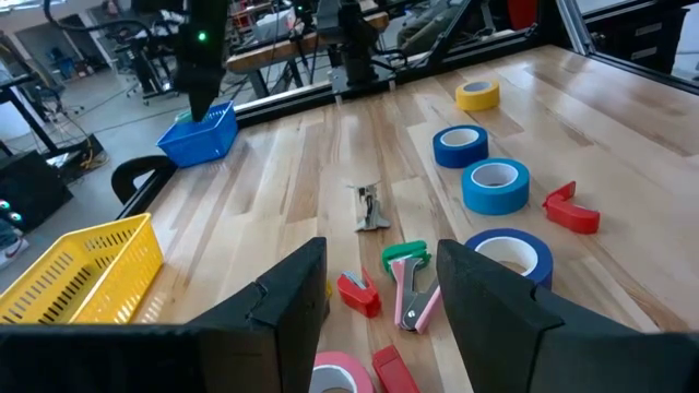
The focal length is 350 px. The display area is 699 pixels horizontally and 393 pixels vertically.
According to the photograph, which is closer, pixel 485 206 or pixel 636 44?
pixel 485 206

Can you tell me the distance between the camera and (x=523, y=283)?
0.245 ft

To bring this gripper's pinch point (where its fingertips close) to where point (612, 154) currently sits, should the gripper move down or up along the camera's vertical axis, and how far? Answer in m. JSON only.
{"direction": "up", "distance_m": 0.065}

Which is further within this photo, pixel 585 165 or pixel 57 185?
pixel 57 185

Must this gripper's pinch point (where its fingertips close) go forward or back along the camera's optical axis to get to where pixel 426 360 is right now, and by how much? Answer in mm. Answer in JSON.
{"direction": "forward", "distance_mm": 121}

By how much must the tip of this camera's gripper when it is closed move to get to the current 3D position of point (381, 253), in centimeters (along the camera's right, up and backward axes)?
(1.7, -3.0, -21.3)

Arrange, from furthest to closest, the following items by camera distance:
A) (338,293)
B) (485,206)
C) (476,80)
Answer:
(476,80), (485,206), (338,293)

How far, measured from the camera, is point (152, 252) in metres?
0.377

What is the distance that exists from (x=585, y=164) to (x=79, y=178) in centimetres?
428.8

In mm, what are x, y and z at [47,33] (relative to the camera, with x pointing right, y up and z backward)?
(-3771, 2062, -4340)

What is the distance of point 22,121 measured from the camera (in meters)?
3.626

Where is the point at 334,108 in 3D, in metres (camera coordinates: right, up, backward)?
(-0.033, 0.176, -0.684)

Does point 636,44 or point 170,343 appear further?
point 636,44

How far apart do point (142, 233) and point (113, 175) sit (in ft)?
0.943

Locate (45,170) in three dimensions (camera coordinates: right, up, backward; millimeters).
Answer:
(-2538, 239, -2895)

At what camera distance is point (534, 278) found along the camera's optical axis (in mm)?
233

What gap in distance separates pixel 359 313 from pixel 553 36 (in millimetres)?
668

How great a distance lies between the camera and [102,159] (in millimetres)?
3541

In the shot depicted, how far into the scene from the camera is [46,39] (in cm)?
434.5

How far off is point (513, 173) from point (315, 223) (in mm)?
208

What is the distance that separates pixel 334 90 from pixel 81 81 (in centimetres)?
543.0

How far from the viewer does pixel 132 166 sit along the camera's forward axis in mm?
585

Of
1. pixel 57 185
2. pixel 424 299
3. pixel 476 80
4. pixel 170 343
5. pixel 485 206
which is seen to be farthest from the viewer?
pixel 57 185

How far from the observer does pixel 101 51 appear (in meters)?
4.681

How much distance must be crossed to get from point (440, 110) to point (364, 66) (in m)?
0.211

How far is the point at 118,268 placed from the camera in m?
0.322

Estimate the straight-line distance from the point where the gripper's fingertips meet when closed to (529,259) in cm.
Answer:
18.5
